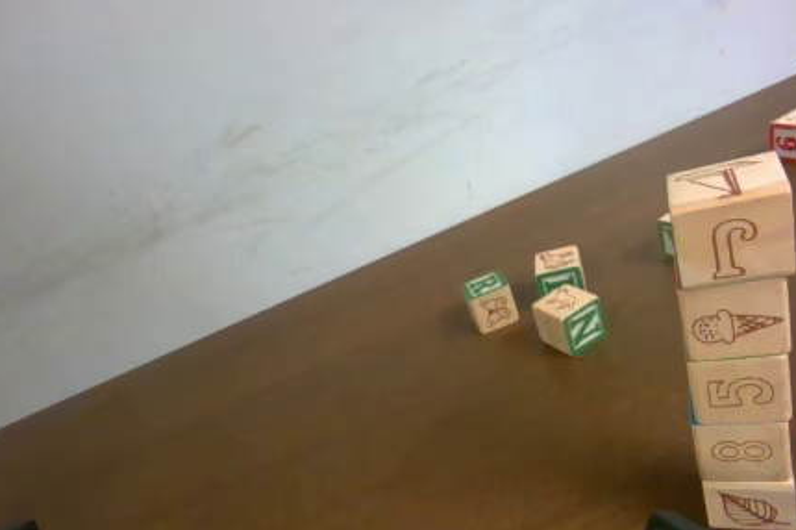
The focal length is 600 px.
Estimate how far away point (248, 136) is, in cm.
55.8
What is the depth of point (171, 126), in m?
0.55
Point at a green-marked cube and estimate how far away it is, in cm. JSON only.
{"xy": [558, 262], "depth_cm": 42.1}
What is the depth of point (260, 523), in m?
0.37
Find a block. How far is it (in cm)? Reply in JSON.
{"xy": [730, 195], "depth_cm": 17.5}
